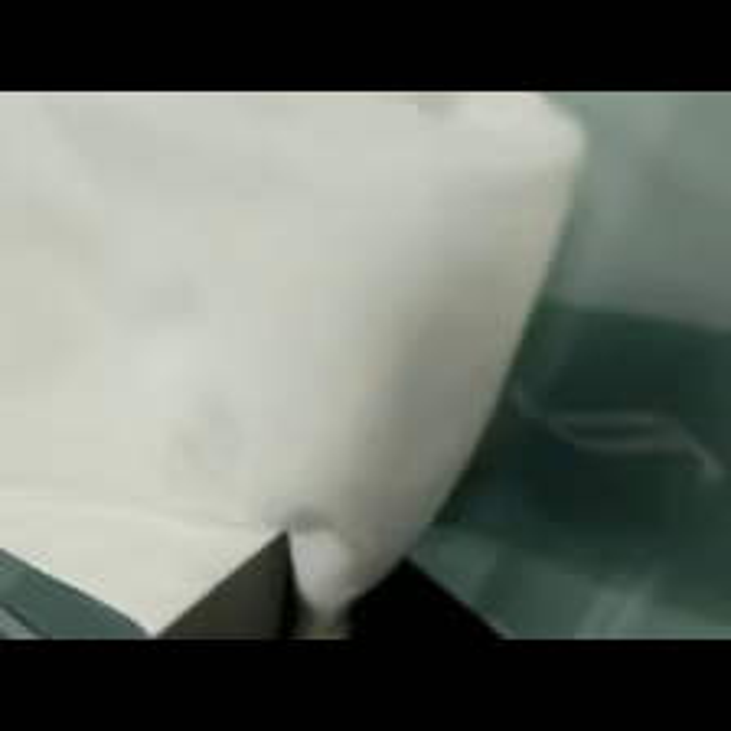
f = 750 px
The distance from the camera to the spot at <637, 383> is 0.122 m.
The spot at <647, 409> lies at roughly 0.123 m from the camera.
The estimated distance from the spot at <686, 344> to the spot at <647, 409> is 0.014 m.
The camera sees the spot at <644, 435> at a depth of 0.126 m.
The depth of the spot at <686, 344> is 0.113 m.
